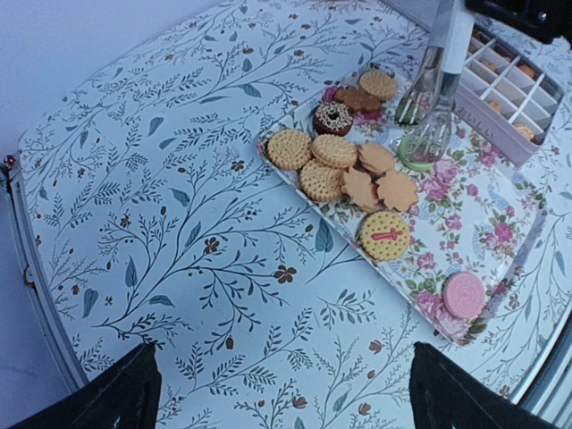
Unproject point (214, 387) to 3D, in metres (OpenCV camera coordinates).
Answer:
(-0.061, 0.155, 0.232)

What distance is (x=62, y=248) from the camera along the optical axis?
0.29 m

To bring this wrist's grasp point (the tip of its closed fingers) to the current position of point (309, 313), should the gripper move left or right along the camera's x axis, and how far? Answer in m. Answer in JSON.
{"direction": "right", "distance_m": 0.023}

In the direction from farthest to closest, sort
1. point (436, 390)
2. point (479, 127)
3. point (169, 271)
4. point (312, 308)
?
point (479, 127)
point (169, 271)
point (312, 308)
point (436, 390)

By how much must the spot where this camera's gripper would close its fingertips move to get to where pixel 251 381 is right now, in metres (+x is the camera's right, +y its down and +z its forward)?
(-0.028, 0.095, 0.140)

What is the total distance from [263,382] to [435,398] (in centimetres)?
19.4

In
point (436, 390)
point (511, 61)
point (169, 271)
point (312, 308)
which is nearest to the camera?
point (436, 390)

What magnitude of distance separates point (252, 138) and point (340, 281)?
182 millimetres

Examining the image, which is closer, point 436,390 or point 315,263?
point 436,390

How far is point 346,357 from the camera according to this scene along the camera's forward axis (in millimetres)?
238

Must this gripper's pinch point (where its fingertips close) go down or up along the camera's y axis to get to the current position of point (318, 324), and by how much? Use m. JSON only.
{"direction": "down", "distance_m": 0.048}

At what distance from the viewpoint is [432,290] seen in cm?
25.2

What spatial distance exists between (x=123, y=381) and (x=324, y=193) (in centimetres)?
24.1

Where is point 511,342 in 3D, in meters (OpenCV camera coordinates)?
(0.227, 0.132, 0.224)

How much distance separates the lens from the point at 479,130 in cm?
30.3

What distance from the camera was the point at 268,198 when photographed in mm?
302

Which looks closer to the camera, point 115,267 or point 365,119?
point 115,267

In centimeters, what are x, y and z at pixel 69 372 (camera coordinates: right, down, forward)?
(-25.4, 19.2, 26.4)

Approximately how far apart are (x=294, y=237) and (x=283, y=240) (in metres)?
0.01

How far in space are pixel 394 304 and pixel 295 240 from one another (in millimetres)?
109

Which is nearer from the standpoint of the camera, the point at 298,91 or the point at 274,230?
the point at 274,230

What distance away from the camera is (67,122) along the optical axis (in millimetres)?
377

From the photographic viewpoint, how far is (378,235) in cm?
27.2

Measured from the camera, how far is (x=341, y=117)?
1.032ft

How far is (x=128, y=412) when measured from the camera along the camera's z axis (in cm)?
7.2

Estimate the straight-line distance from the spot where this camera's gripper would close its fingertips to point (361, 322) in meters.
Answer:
0.18

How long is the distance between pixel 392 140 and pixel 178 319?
0.948 ft
